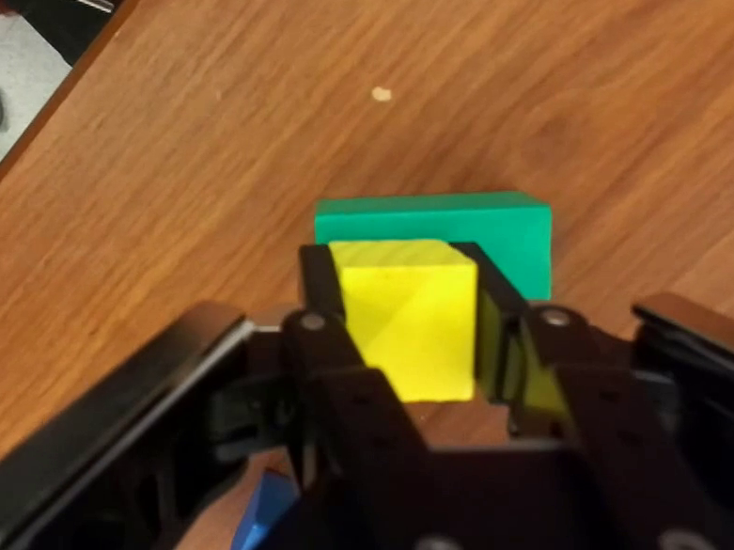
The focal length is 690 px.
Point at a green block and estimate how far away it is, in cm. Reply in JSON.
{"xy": [522, 244], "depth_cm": 17.4}
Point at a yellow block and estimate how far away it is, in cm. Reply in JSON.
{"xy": [411, 329], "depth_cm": 14.7}
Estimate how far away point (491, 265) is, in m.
0.153
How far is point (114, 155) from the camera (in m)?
0.213
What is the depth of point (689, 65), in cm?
19.0
